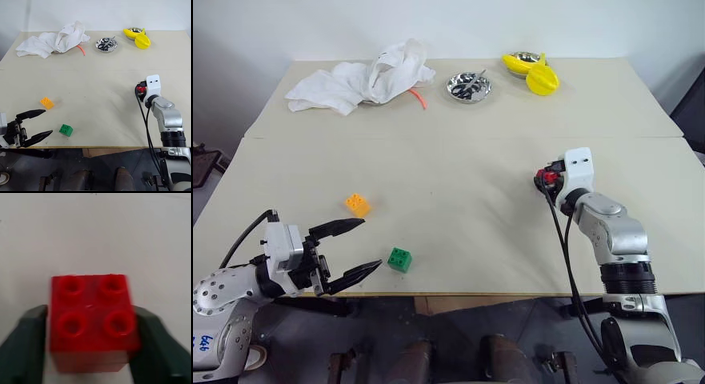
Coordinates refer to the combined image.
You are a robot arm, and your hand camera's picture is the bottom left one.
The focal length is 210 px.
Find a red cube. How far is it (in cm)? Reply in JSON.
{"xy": [92, 319], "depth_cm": 7.8}
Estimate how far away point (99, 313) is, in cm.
7.9
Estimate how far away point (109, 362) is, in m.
0.085
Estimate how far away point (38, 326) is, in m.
0.077
